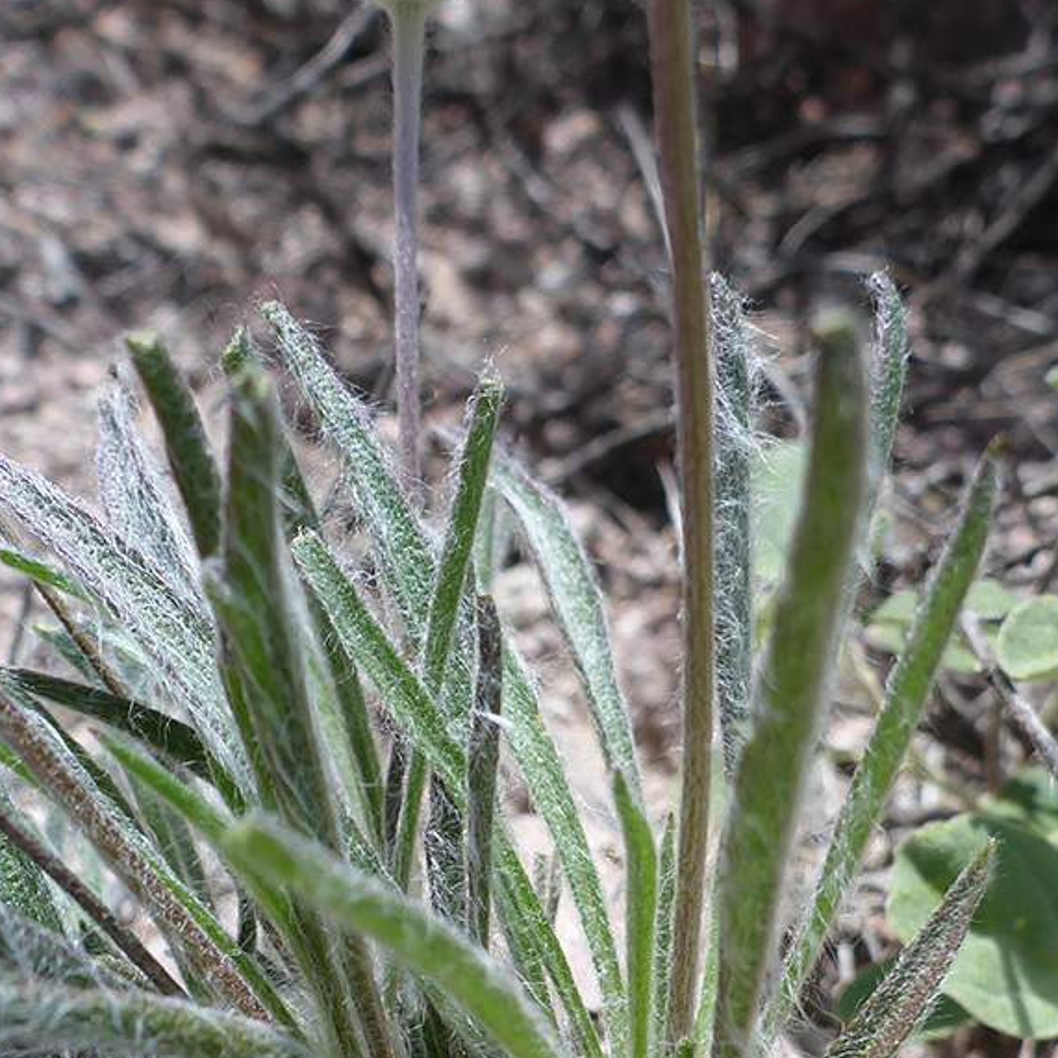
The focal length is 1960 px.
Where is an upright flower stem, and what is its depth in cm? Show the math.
Pixel: (406, 226)
Endpoints: (406, 8), (414, 501)
Span in pixels = √((414 - 406)² + (501 - 8)²) = 493 px
Real span ≈ 4.2 cm
Depth = focal length · real span / span in pixels = 1960 · 4.2 / 493 = 16.7 cm
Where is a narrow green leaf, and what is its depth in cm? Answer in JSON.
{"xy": [777, 751], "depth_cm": 11.8}
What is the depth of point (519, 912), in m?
0.161
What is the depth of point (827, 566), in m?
0.108
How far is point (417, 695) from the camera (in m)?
0.155
